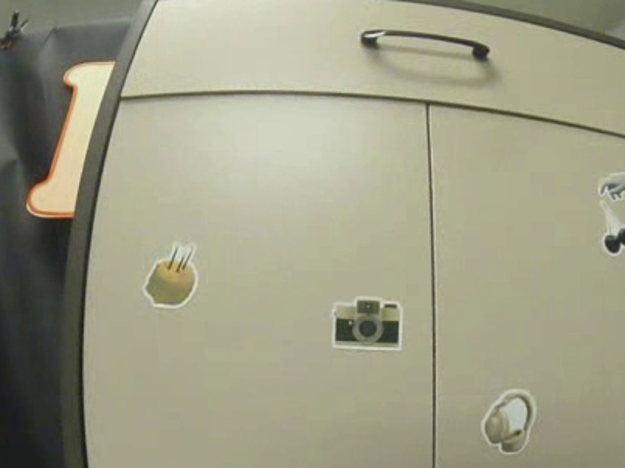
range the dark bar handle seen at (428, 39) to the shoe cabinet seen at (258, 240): 25 cm
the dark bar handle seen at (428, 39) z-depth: 40 cm
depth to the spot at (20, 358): 59 cm
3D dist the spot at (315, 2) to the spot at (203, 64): 13 cm
